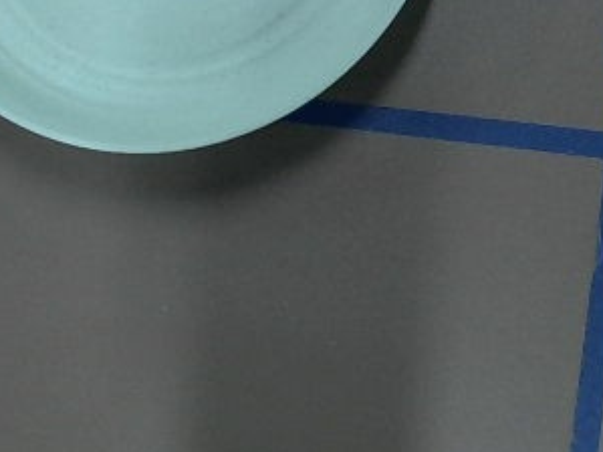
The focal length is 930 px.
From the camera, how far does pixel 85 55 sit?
37.2 cm

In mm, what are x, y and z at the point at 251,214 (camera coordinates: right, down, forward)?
(-20, -5, 371)

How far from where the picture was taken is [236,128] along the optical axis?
34.2 cm

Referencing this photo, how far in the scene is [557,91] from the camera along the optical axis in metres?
0.350

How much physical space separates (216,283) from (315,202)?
51 millimetres

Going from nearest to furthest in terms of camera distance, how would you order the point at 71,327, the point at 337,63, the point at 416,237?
the point at 337,63 → the point at 416,237 → the point at 71,327

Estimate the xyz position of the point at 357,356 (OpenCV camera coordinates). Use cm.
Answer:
(2.2, 5.0, 36.5)

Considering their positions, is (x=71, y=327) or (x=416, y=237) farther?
(x=71, y=327)

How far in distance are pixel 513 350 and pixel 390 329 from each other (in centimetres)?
4.7

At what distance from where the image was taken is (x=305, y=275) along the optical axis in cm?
36.8

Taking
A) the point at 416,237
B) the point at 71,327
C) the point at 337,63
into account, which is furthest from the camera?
the point at 71,327

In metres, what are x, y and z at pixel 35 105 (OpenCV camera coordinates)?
(-0.103, -0.046, 0.358)

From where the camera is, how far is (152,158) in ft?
1.236

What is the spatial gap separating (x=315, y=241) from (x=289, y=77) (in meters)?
0.066

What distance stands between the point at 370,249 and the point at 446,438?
0.255ft

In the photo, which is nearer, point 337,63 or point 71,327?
point 337,63

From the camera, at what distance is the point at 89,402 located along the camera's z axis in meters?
0.383

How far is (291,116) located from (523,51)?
0.305ft

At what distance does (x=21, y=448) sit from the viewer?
38.8 centimetres

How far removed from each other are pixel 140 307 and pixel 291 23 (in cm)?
12.9

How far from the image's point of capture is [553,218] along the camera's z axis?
0.352 metres

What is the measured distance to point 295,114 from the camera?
366 millimetres
